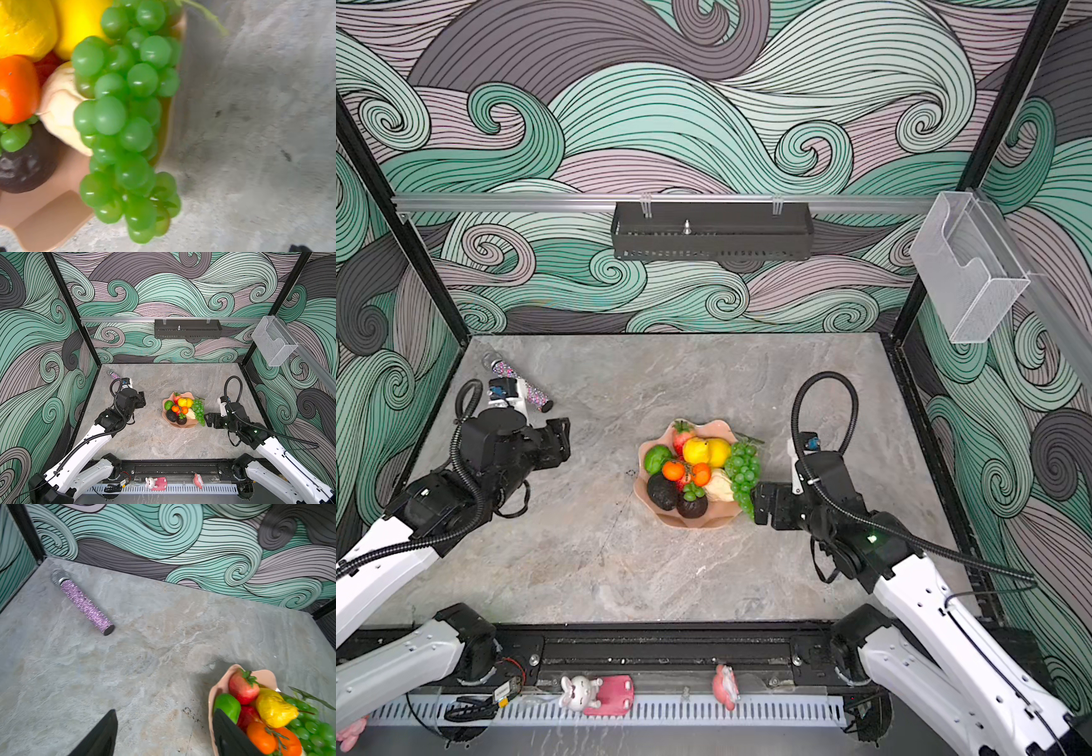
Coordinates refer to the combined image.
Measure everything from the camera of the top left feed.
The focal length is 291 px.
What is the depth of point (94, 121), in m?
0.15
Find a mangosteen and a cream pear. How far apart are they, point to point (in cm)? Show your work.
Mangosteen: pixel (20, 167), depth ≈ 21.4 cm
Cream pear: pixel (59, 111), depth ≈ 20.9 cm
Difference across the image ≈ 5.0 cm
Depth difference = 21.4 - 20.9 = 0.5 cm
Distance = √(difference across the image² + depth difference²) = √(5.0² + 0.5²) = 5.0 cm
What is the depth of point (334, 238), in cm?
20.1
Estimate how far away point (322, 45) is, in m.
0.23
